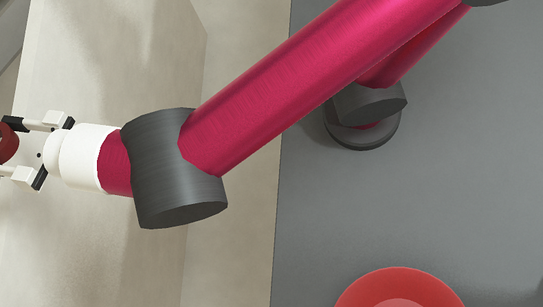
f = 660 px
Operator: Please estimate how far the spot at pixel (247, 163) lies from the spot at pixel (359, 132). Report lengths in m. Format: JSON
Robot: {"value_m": 0.782}
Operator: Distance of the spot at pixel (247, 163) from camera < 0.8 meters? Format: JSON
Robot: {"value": false}
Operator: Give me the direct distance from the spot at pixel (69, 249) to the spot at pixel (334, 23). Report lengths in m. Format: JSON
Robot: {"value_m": 0.622}
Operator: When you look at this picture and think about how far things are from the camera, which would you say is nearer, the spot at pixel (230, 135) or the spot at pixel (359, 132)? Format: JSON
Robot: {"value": "spot at pixel (230, 135)"}
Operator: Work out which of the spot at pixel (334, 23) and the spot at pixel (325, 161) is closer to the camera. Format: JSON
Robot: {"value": "spot at pixel (334, 23)"}
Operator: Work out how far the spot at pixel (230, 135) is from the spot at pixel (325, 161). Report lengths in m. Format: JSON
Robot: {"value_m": 0.414}
